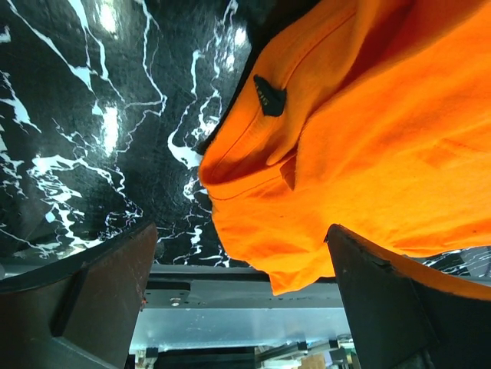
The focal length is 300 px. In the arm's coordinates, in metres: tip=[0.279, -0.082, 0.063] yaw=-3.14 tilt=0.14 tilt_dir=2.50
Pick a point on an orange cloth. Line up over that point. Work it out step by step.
Orange cloth: pixel (360, 147)
Going straight down, the gripper lands at: (235, 159)
Offset right in the picture ≈ 0.067 m
Offset up in the picture ≈ 0.014 m
Picture right, in the arm's axes = (cos(yaw), sin(yaw)) = (cos(-3.14), sin(-3.14)) = (-1.000, -0.002)
Picture up, in the arm's axes = (-sin(yaw), cos(yaw)) = (0.002, -1.000)
Move = offset right · picture right + offset up · picture up = 0.067 · (-1.000, -0.002) + 0.014 · (0.002, -1.000) = (-0.067, -0.014) m
New position = tip + move = (0.279, -0.082) + (-0.067, -0.014) = (0.212, -0.096) m
Distance to move = √((-0.067)² + (-0.014)²) = 0.068 m
Lined up before the move (within 0.02 m)? 0.068 ≥ 0.02, so no
